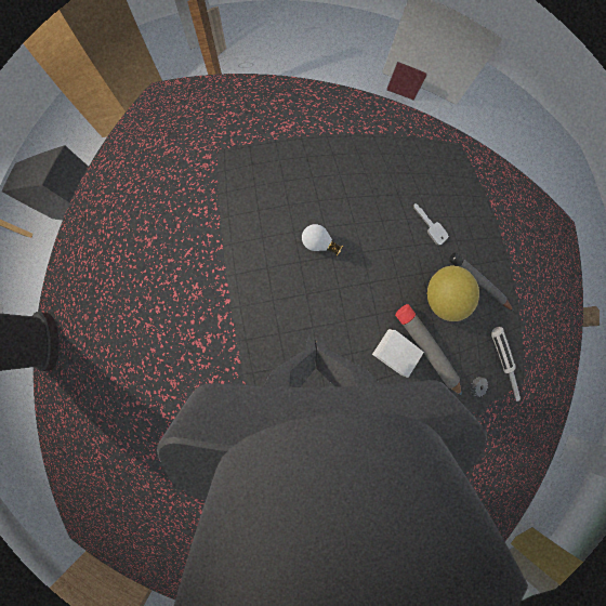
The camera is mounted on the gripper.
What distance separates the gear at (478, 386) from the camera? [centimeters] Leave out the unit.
21.9

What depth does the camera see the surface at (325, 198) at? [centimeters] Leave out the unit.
24.3

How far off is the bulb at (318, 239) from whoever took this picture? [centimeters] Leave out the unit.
21.2

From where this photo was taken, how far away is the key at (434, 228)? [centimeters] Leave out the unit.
24.2

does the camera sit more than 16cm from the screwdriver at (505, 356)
Yes.

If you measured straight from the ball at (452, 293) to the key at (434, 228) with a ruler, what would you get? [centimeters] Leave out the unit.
9.9

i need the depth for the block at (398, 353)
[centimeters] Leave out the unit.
21.2

